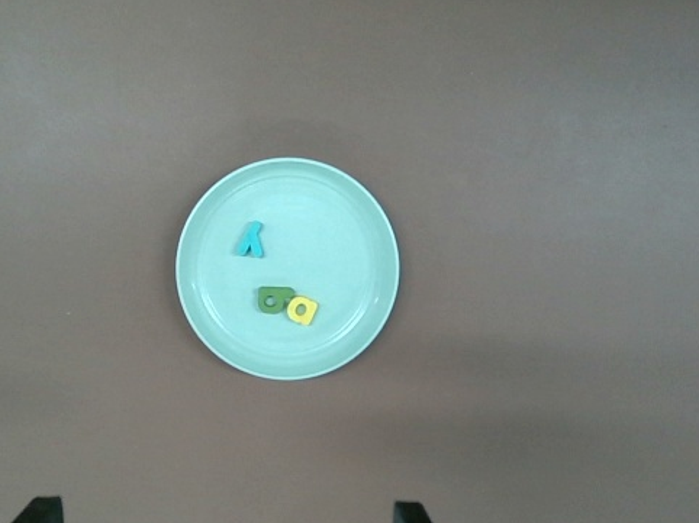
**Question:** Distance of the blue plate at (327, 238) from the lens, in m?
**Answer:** 0.511 m

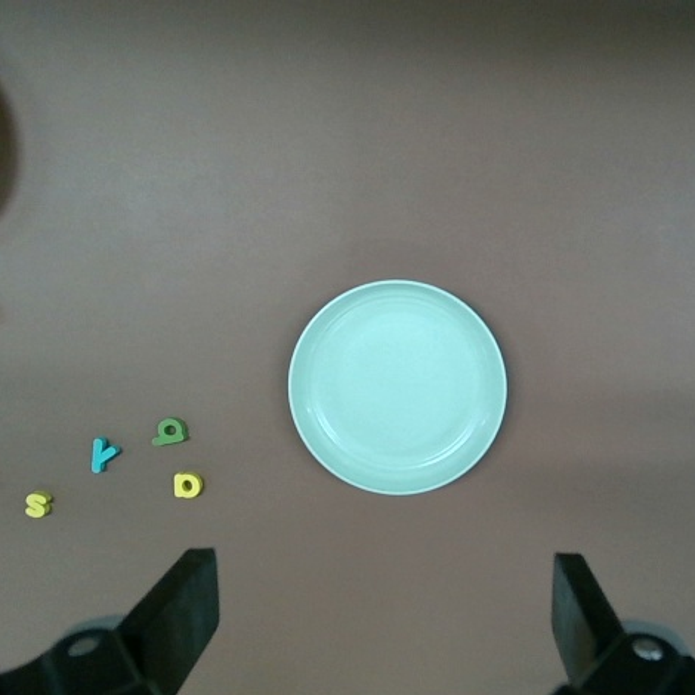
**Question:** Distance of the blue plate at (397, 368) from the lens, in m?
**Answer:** 0.536 m

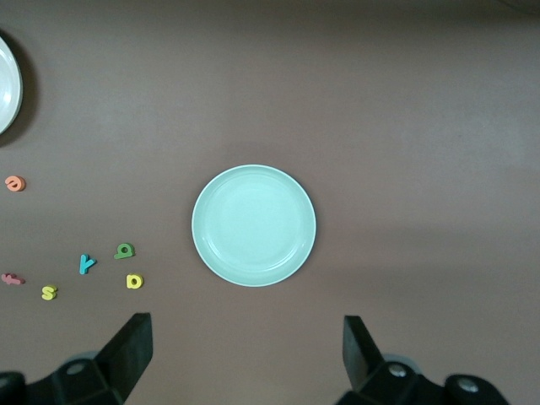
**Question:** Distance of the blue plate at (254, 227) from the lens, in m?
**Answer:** 0.541 m

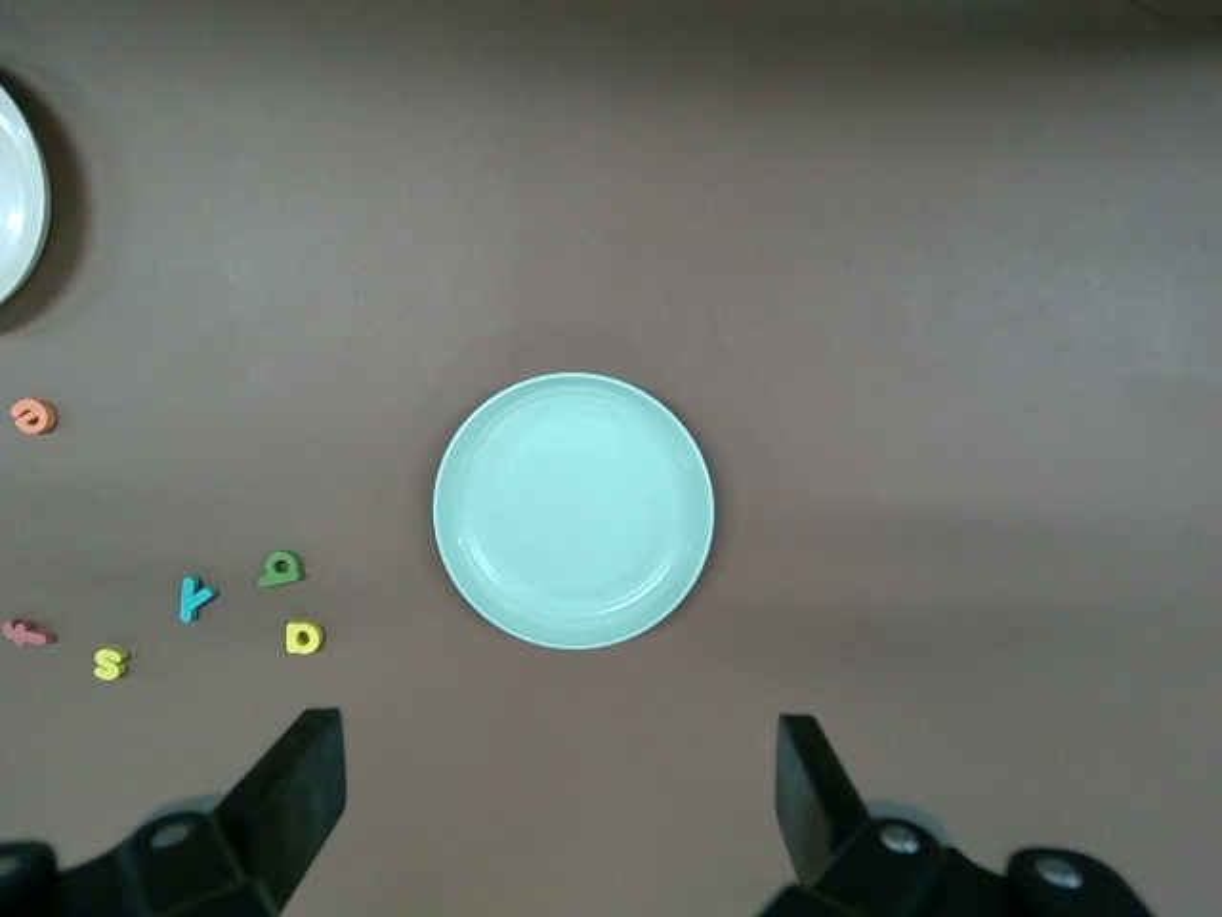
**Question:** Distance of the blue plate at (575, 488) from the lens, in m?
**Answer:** 0.539 m

